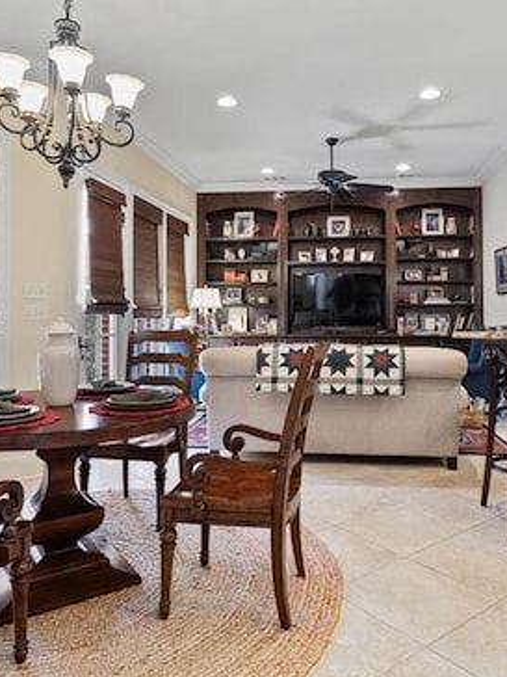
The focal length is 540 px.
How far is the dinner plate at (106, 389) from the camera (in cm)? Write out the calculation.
Opposite edges: (78, 395), (135, 384)
Physical size ~ 28.3 cm
Size in pixels = sqrt((135 - 78)**2 + (395 - 384)**2) = 58 px
Distance from the camera = focal length * physical size / size in pixels = 540 * 28.3 / 58 = 263.5 cm
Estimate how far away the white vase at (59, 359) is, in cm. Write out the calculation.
Opposite edges: (59, 322), (59, 407)
Physical size ~ 35.4 cm
Size in pixels = 407 - 322 = 85 px
Distance from the camera = focal length * physical size / size in pixels = 540 * 35.4 / 85 = 224.9 cm
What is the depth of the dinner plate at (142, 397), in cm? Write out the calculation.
Opposite edges: (104, 401), (181, 395)
Physical size ~ 31.5 cm
Size in pixels = sqrt((181 - 104)**2 + (401 - 395)**2) = 77 px
Distance from the camera = focal length * physical size / size in pixels = 540 * 31.5 / 77 = 220.9 cm
